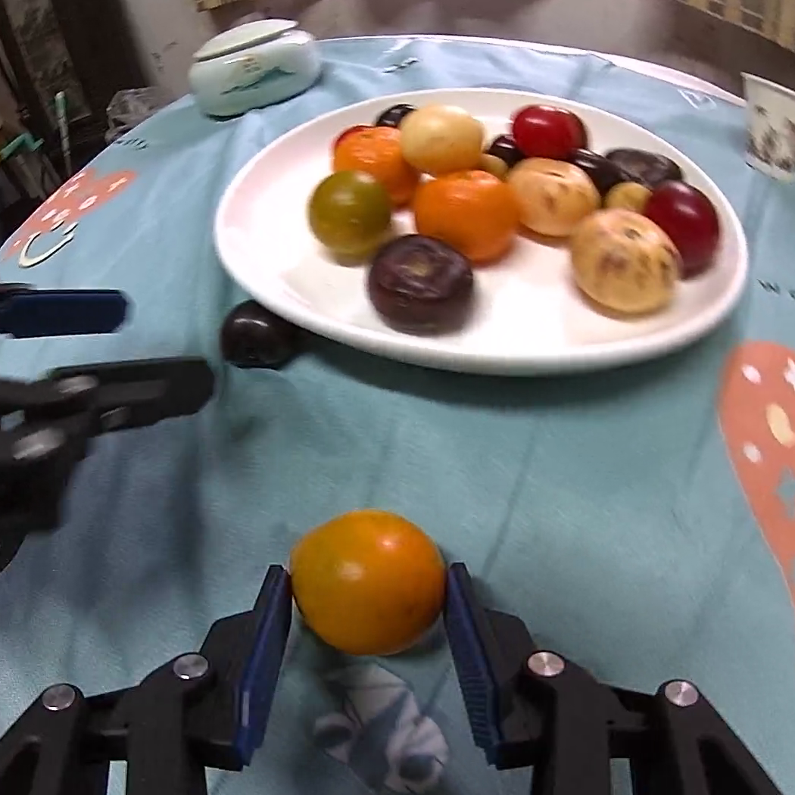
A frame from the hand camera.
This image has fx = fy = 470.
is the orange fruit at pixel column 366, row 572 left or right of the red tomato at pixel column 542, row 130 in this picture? left
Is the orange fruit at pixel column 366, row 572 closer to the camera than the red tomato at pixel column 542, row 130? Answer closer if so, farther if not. closer
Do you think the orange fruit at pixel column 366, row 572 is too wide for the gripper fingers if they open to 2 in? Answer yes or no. no
